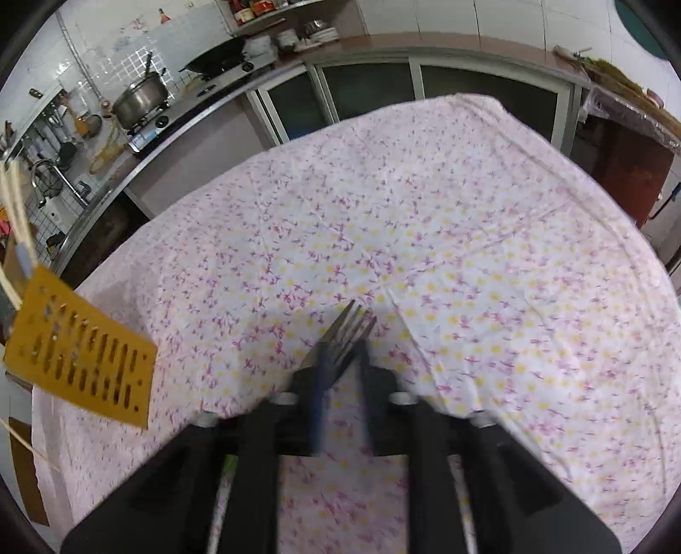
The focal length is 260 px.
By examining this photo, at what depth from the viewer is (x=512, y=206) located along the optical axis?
157mm

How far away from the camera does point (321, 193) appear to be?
0.715 feet

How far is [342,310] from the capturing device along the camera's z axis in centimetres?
15.4

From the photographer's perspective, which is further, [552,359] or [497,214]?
[497,214]

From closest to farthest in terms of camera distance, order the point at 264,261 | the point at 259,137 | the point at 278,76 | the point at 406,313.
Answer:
the point at 406,313 < the point at 264,261 < the point at 278,76 < the point at 259,137

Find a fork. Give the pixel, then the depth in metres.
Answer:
[347,330], 0.143 metres

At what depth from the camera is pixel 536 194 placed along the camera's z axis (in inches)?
6.14

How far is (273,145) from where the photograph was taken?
103.9cm

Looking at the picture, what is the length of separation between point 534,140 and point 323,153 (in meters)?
0.23

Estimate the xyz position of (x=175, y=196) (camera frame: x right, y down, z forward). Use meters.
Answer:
(-0.650, -0.328, 0.846)

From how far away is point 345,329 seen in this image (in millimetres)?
144

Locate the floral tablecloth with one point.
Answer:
[468, 255]

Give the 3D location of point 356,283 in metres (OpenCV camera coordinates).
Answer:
(0.009, 0.002, 0.161)

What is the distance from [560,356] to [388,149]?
224 mm

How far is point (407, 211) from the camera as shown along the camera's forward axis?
18.1 cm

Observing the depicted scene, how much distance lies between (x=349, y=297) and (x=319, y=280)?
25 mm

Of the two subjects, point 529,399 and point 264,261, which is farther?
point 264,261

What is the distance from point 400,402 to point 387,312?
0.234 feet

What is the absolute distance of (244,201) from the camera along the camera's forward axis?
9.78 inches
